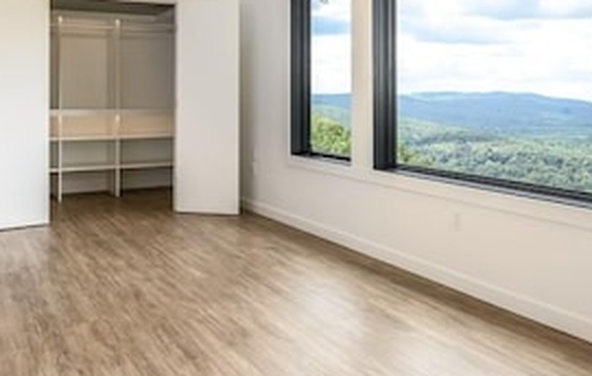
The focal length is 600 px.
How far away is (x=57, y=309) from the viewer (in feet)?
11.0

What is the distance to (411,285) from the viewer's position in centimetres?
397

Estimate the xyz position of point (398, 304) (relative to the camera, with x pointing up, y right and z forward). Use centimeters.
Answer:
(-64, 56, 360)

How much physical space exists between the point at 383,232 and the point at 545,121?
1399mm

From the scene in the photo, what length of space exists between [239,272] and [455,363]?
5.52 ft

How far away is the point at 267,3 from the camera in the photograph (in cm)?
576

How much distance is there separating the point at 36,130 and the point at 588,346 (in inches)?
174

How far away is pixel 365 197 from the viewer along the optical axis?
463cm

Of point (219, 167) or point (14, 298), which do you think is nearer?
point (14, 298)

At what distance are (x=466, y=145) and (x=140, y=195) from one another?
4195 millimetres

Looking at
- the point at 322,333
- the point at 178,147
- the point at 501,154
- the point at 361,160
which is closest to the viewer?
the point at 322,333

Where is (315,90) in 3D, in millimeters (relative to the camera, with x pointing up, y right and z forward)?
(905, 161, 5453)

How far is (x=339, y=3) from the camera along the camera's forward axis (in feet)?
16.5

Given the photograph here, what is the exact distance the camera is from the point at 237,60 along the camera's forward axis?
5.87 metres

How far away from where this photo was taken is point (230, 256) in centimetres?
450

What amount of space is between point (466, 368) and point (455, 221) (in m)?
1.21

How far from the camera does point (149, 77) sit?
285 inches

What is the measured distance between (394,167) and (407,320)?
1452 millimetres

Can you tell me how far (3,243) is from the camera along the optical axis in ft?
15.4

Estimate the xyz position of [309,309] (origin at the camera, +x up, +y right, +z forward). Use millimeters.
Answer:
(-659, 54, 3483)

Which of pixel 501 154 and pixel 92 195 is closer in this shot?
pixel 501 154

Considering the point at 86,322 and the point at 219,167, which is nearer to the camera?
the point at 86,322

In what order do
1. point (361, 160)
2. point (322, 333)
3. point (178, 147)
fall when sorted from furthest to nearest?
point (178, 147) → point (361, 160) → point (322, 333)
